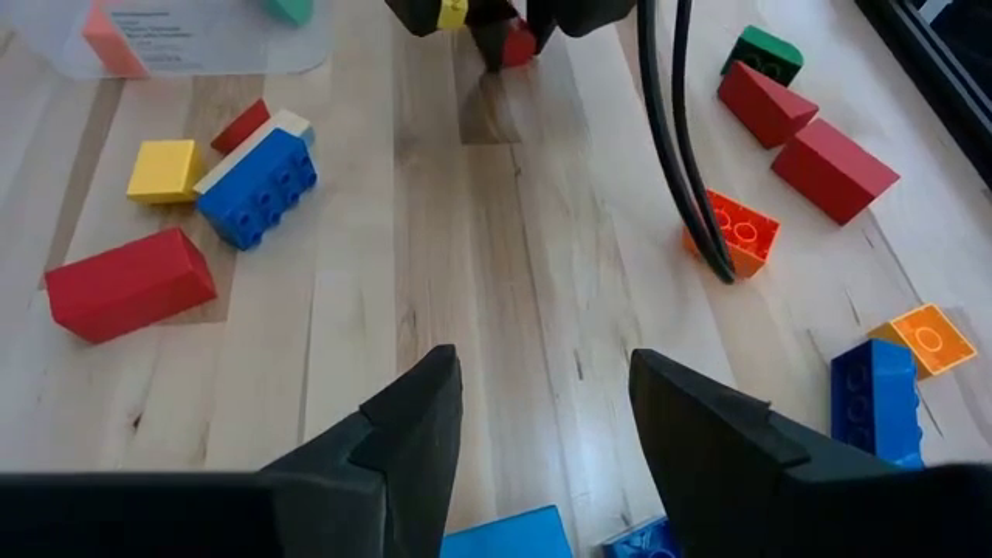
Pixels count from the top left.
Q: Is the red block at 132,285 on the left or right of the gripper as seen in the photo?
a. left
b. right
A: a
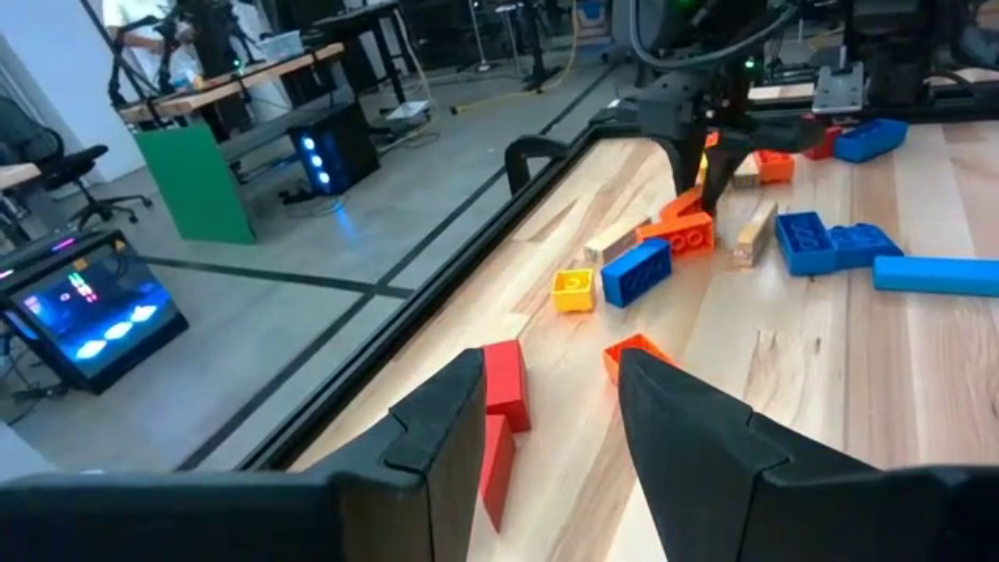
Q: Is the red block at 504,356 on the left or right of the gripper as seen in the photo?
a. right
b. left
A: b
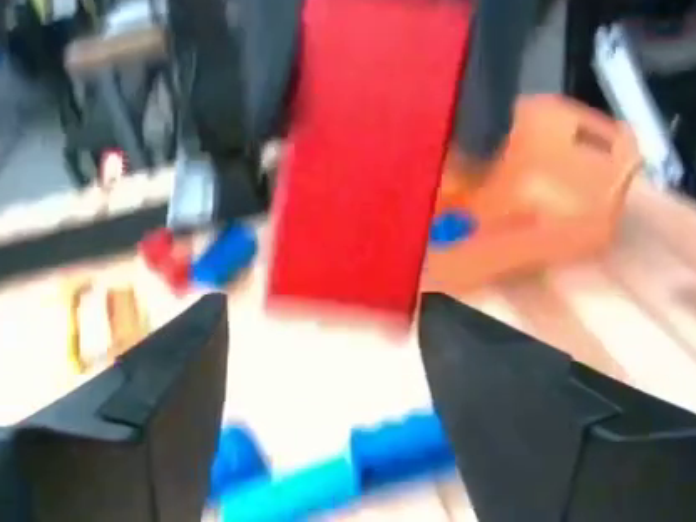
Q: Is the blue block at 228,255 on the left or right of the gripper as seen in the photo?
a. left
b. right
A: a
